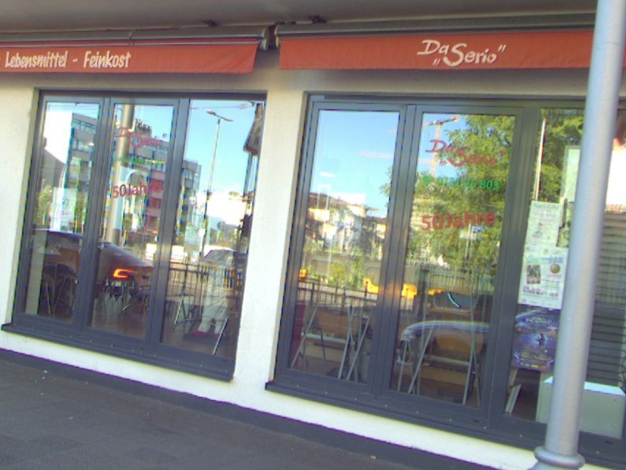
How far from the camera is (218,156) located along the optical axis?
1622 cm

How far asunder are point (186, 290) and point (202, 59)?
4.58 m

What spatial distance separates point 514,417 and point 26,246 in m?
4.84

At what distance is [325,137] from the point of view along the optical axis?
6.77m

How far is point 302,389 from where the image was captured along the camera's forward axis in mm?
6345

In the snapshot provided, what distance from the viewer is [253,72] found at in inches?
249

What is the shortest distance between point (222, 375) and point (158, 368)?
690 mm

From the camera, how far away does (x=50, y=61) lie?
7.11 metres

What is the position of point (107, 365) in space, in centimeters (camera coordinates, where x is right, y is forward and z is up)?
(-192, 707, -117)

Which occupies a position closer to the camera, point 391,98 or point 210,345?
point 391,98

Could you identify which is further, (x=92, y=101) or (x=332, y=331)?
(x=92, y=101)

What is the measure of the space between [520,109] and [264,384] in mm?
2850

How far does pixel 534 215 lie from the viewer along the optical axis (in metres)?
5.83

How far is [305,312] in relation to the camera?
7.01 metres

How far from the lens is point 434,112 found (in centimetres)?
612

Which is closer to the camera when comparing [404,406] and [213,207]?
[404,406]

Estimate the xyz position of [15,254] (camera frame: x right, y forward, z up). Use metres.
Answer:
(-3.03, 7.66, -0.19)

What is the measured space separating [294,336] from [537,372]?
1.92 metres

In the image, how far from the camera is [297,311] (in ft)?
21.1

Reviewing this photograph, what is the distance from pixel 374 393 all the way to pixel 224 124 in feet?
31.8

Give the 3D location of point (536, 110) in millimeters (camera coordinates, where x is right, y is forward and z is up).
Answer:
(1580, 5826, 857)

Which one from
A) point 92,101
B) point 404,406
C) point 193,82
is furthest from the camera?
point 92,101

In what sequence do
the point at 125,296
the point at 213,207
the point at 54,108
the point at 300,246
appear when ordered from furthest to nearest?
the point at 213,207, the point at 125,296, the point at 54,108, the point at 300,246
